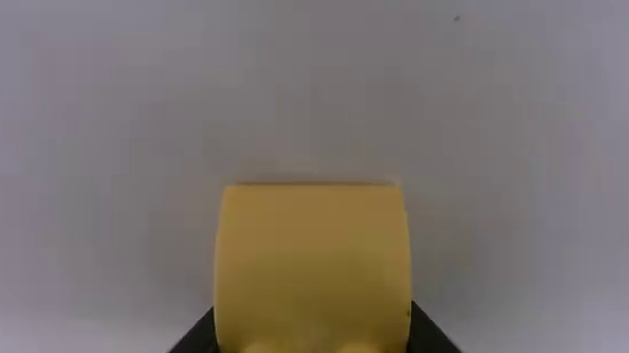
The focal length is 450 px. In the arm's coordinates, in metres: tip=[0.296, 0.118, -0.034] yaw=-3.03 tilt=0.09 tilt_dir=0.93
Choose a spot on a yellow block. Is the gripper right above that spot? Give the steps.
Yellow block: pixel (311, 266)
Going straight down, the gripper lands at: (315, 325)
Error right in the image ≈ 0.000 m
Error up in the image ≈ 0.026 m
Image right, in the arm's axes = (cos(yaw), sin(yaw)) = (cos(-3.03), sin(-3.03)) = (-0.994, -0.111)
Image up, in the arm's axes = (-sin(yaw), cos(yaw)) = (0.111, -0.994)
Move = error right · image right + error up · image up = 0.000 · (-0.994, -0.111) + 0.026 · (0.111, -0.994) = (0.003, -0.026) m
Goal = tip + move = (0.296, 0.118) + (0.003, -0.026) = (0.299, 0.092) m
Distance to move = √(0.003² + (-0.026)²) = 0.026 m
Lined up (within 0.02 m)? 0.026 ≥ 0.02, so no
